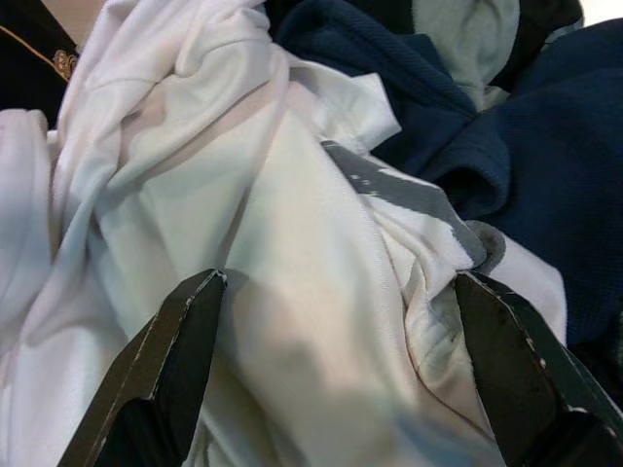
- distance camera to point <289, 358>: 10 centimetres
- d(point <418, 309>, point <455, 69>): 12 centimetres
- depth to point <119, 196>: 12 centimetres
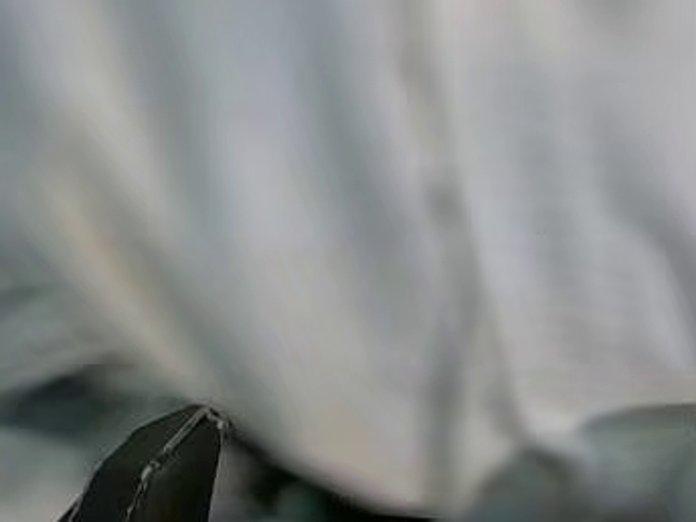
- distance camera to point <205, 276>: 11 centimetres
- d(point <257, 98>, point <280, 371>): 4 centimetres
- depth to point <330, 75>: 11 centimetres
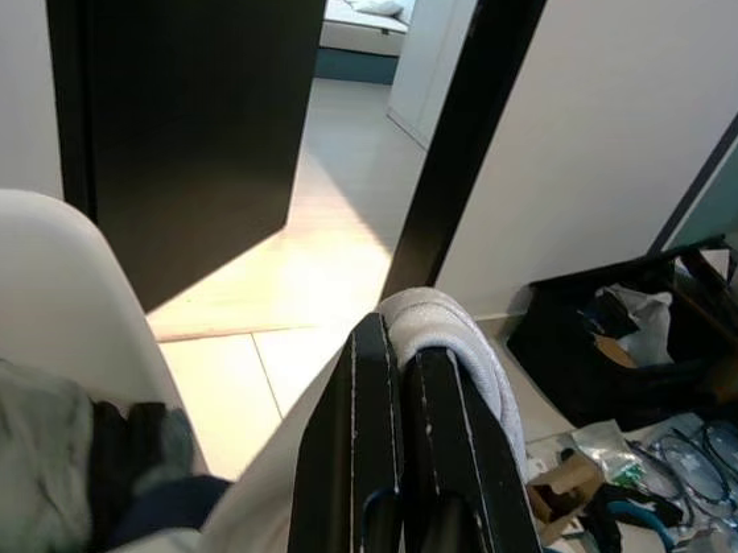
- distance camera to point <114, 75>: 87 centimetres
- d(point <115, 265>, point <114, 75>): 59 centimetres
- depth to point <454, 235>: 118 centimetres
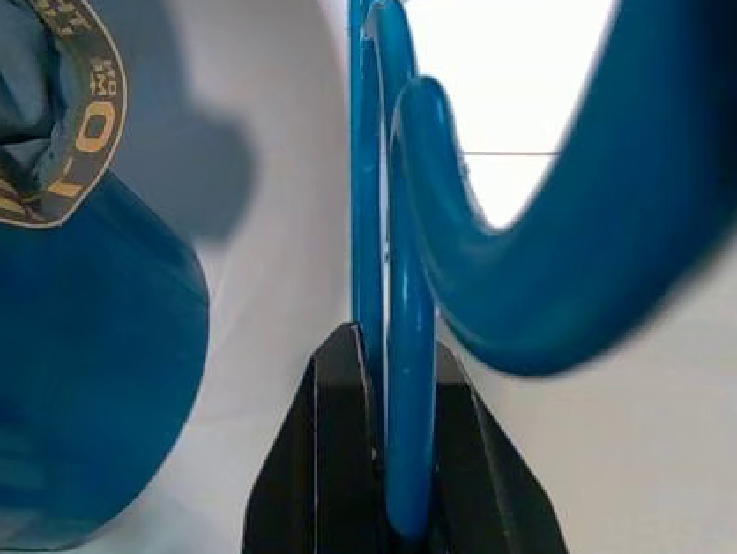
- distance camera to point <168, 457>: 39 centimetres
- d(point <667, 475>, point <559, 346>): 66 centimetres
- depth to point <52, 147>: 25 centimetres
